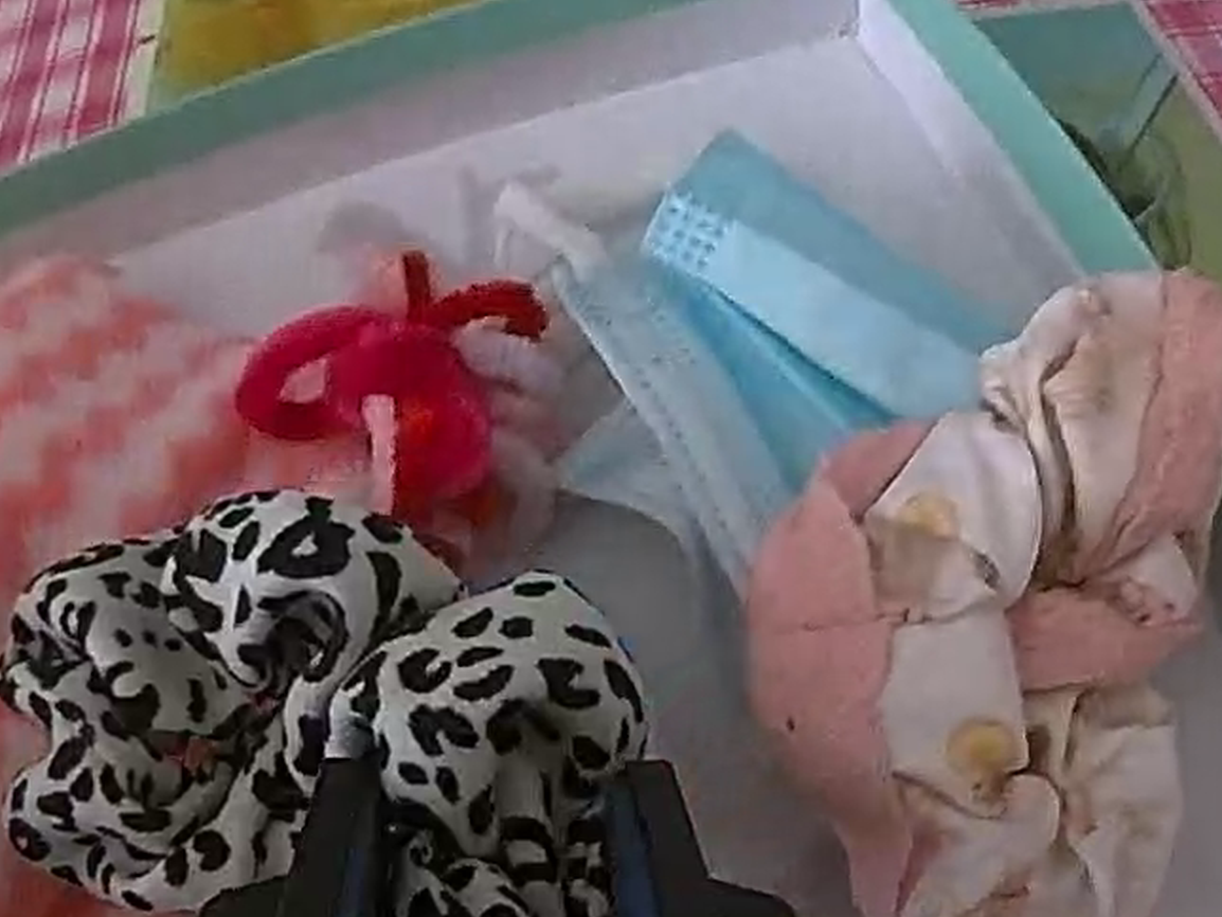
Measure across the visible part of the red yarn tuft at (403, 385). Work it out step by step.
Real span ≈ 3.9 cm
Edges: (259, 342), (502, 416)
Span in the image = sqrt((502 - 259)^2 + (416 - 342)^2) = 254 px
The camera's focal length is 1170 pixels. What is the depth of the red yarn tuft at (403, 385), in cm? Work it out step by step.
Distance = focal length * real span / span in the image = 1170 * 3.9 / 254 = 18.0 cm
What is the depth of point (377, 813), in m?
0.110
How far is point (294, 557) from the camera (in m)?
0.126
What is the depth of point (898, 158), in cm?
20.8
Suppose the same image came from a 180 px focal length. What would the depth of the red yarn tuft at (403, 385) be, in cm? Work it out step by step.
Distance = focal length * real span / span in the image = 180 * 3.9 / 254 = 2.8 cm
